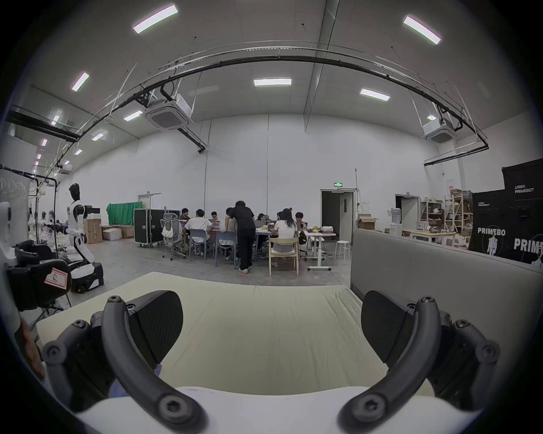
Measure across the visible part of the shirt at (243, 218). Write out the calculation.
True size ≈ 53.0 cm
Edge pixels: (235, 206), (250, 228)
Size in pixels = √((250 − 235)² + (228 − 206)²) = 27 px
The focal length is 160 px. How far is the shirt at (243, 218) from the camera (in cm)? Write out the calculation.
Distance = focal length × true size ÷ size in pixels = 160 × 53.0 ÷ 27 = 314.1 cm
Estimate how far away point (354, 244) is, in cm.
120.5
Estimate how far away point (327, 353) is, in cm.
52.6
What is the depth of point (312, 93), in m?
3.836
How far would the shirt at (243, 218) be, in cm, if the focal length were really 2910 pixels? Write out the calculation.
Distance = focal length × true size ÷ size in pixels = 2910 × 53.0 ÷ 27 = 5712.2 cm
